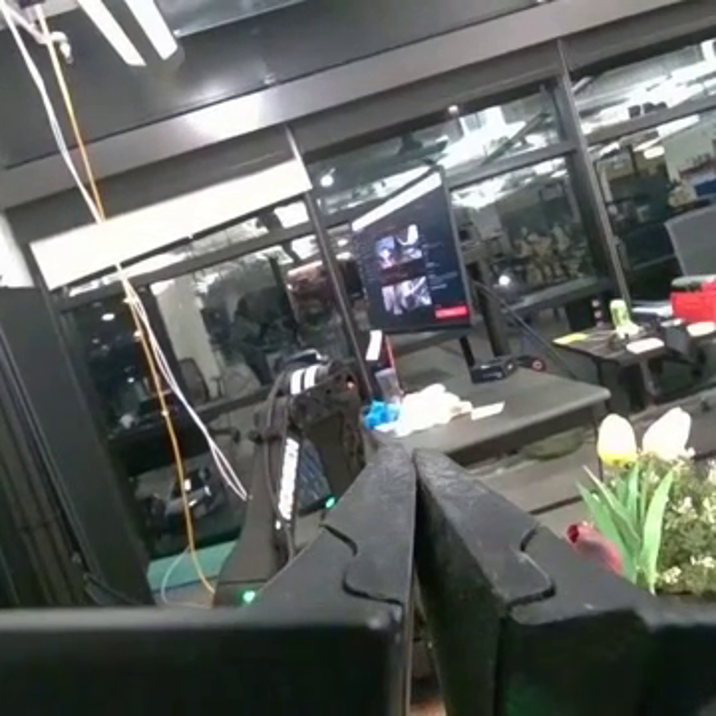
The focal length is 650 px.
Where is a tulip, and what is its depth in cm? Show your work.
Position in the image: (617, 444)
Edge pixels: (617, 414), (617, 464)
Apparent size = 464 - 414 = 50 px
True size ≈ 4.6 cm
Depth = focal length · true size / apparent size = 650 · 4.6 / 50 = 59.8 cm
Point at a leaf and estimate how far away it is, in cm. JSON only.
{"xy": [653, 526], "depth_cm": 59.7}
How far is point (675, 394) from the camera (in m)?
3.86
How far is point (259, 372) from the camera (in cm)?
368.4
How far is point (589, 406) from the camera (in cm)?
126.0
